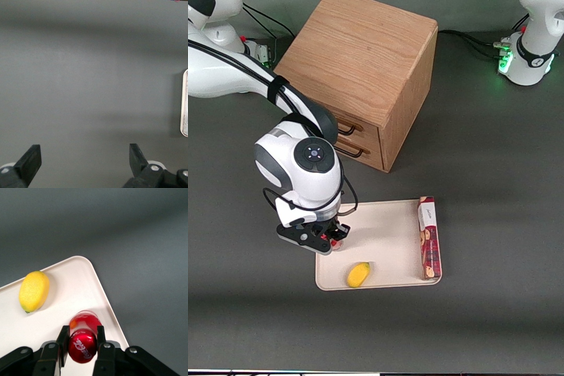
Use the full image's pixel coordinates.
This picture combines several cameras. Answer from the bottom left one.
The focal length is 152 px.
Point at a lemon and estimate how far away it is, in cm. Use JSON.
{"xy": [34, 290], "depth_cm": 28.9}
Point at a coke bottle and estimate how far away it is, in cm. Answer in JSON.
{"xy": [82, 341], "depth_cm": 12.9}
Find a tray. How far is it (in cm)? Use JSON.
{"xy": [78, 277], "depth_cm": 33.9}
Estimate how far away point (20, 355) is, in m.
0.100
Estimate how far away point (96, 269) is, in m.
0.344
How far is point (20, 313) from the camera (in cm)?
32.4
